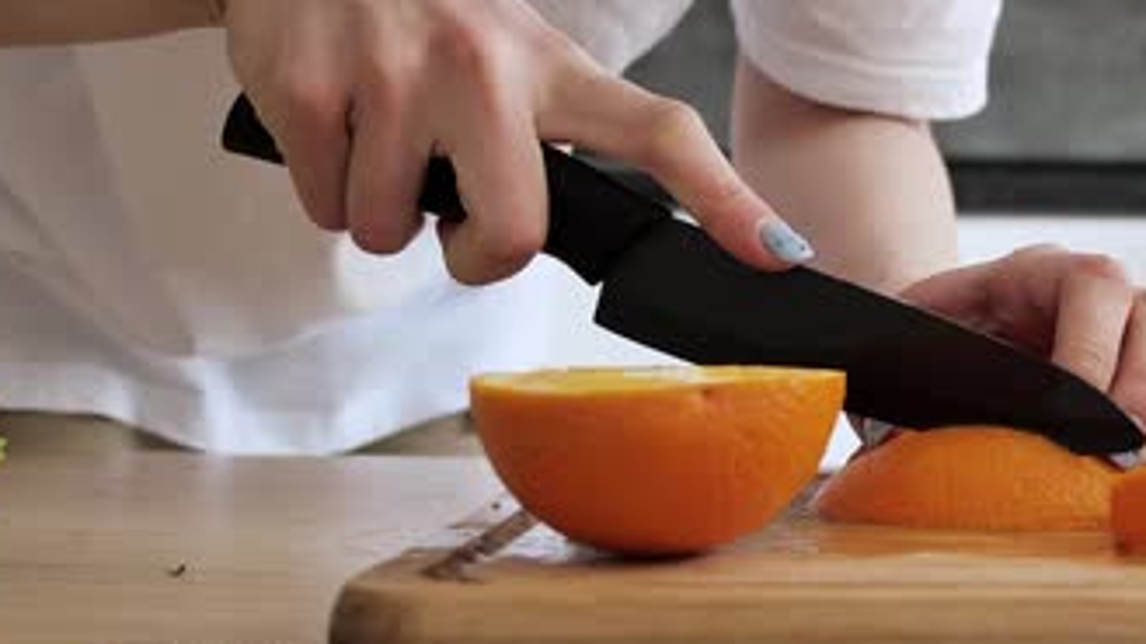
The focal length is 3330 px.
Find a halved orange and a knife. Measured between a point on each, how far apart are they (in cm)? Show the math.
Halved orange: pixel (656, 450), depth ≈ 66.8 cm
Knife: pixel (778, 315), depth ≈ 78.6 cm
Gap in the image plane ≈ 2.9 cm
Depth gap = 78.6 − 66.8 = 11.8 cm
Total distance = √(gap in the image plane² + depth gap²) = √(2.9² + 11.8²) = 12.2 cm
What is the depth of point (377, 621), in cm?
63.4
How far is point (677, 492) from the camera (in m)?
0.672
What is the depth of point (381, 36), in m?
0.723
